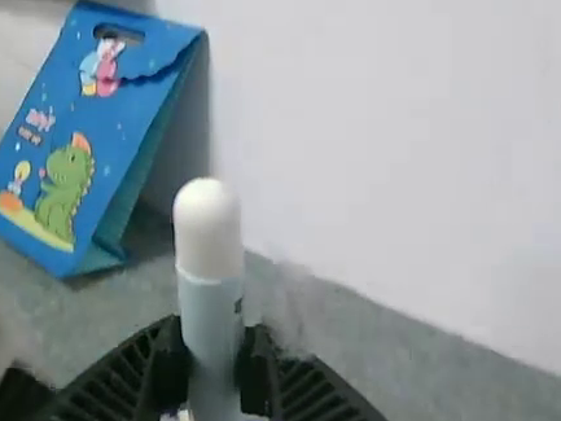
**Let me know the depth of point 429,235. [inches]**
18.6 in

**please estimate depth for point 321,306
[inches]**
20.5 in

**Can you tell me whether point 398,90 or point 257,171 is closer to the camera?**
point 398,90

**What's the camera depth reading for point 395,295? [inches]**
20.3 in

**For this image, determine the depth of point 408,264. [inches]**
19.6 in

**Find the distance between point 408,264 and point 395,295. [inches]**
1.4 in

